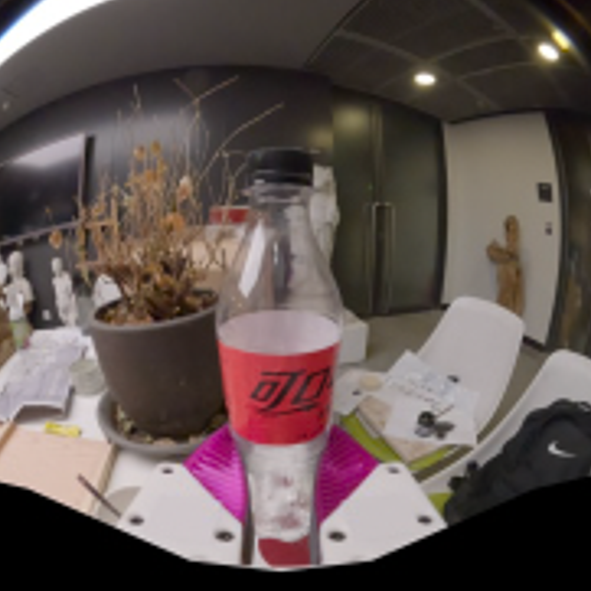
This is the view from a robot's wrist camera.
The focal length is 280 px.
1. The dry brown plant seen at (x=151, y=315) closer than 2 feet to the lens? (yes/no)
Yes.
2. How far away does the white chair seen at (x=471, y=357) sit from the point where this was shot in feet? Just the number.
2.9
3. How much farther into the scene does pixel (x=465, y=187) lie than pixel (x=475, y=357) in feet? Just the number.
7.0
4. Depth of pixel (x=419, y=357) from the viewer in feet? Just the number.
3.6
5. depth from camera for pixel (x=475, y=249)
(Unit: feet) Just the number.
10.0
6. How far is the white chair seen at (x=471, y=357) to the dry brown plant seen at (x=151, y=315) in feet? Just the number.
3.4
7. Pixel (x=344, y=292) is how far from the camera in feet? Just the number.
10.4
